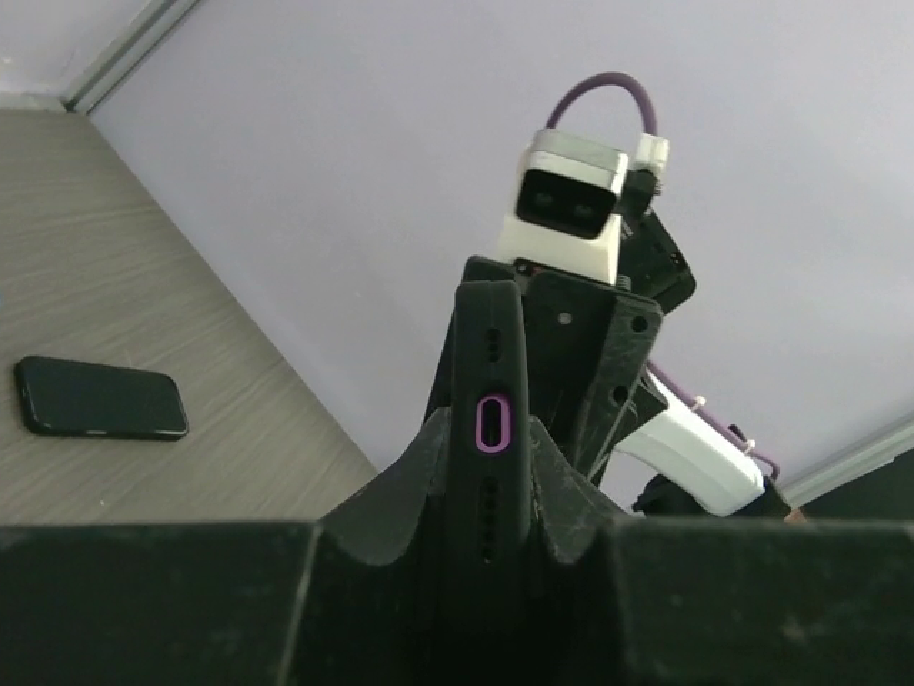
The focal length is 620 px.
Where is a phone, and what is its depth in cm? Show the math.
Pixel: (86, 399)
Opposite edges: (20, 394), (180, 401)
Size in the image = √((180 - 20)² + (401 - 394)²) = 160 px
True size ≈ 14.7 cm
Depth = focal length · true size / size in the image = 620 · 14.7 / 160 = 57.0 cm
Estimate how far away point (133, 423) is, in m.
0.581
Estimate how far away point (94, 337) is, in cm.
61.5
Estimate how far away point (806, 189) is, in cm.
78.8
